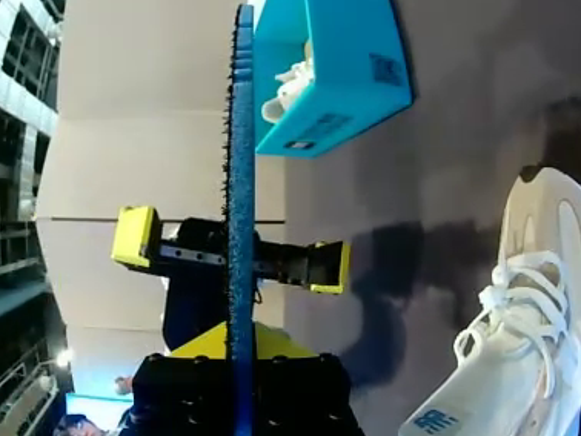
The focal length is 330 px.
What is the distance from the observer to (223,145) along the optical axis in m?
1.711

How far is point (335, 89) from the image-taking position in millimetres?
357

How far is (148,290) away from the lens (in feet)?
5.433

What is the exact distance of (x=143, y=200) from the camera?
151.6 cm

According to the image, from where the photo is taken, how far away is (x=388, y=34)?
0.377 metres

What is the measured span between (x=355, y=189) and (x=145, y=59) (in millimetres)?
1598

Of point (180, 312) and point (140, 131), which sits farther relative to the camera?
point (140, 131)

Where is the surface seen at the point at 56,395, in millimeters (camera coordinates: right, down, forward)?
(-6161, 5053, 6143)

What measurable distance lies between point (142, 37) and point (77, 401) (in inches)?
87.10

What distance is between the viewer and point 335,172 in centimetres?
61.9

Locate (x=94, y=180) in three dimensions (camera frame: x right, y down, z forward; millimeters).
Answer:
(-1007, -192, 1447)

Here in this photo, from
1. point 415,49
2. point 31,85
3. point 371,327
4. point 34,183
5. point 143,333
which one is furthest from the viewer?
point 34,183

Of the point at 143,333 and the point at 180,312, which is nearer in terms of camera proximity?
the point at 180,312

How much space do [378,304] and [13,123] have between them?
7.541 meters

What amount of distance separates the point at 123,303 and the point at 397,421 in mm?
1699

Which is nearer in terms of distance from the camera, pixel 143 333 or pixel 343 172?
pixel 343 172

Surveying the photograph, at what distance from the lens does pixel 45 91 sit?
5.329 m

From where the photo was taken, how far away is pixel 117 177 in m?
1.490

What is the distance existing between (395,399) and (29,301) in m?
8.333

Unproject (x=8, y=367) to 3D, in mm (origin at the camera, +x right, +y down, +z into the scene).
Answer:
(-6285, 3641, 4712)

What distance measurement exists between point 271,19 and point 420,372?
0.692 m

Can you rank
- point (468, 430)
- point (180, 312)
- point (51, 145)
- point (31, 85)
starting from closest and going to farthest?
1. point (468, 430)
2. point (180, 312)
3. point (51, 145)
4. point (31, 85)

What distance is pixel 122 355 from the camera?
5.638ft
